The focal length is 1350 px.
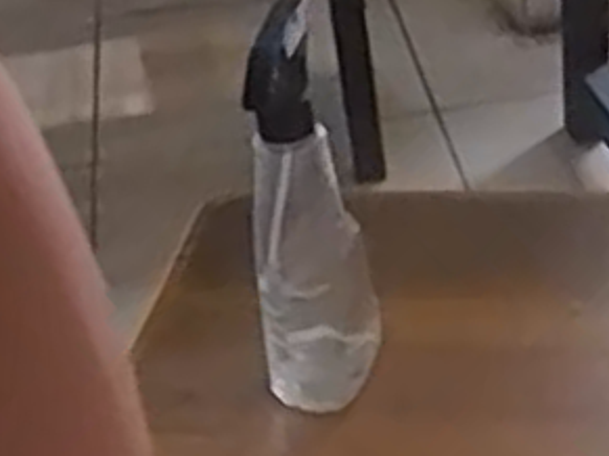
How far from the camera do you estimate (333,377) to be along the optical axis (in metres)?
0.78

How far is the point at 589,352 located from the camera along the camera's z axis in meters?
0.79

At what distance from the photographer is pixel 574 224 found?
0.89 metres

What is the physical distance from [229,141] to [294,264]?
41.22 inches

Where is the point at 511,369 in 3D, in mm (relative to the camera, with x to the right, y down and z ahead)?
(124, 85, 801)

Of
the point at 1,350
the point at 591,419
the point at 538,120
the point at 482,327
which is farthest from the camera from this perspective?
the point at 538,120

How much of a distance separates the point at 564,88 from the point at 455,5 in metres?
0.42

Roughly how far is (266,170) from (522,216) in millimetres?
257

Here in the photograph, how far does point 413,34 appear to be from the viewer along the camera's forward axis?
84.54 inches

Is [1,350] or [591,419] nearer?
[1,350]

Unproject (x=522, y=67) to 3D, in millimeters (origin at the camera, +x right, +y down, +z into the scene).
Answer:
(324, -239, 2008)

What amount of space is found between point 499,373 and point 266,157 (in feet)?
0.66

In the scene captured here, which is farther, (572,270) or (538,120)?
(538,120)

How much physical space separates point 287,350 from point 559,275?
202 mm

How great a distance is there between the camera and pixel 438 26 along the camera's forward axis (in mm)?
2162

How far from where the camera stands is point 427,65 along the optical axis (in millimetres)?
2068

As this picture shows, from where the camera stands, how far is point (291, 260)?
767mm

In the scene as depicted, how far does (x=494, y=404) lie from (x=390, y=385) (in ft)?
0.22

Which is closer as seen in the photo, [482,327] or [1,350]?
[1,350]

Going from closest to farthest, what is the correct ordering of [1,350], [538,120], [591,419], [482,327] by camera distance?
[1,350]
[591,419]
[482,327]
[538,120]

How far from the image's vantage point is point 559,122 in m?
1.82

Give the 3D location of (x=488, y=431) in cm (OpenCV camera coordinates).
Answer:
(10.5, 11.7, 76.3)

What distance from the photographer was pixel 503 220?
92.3 cm
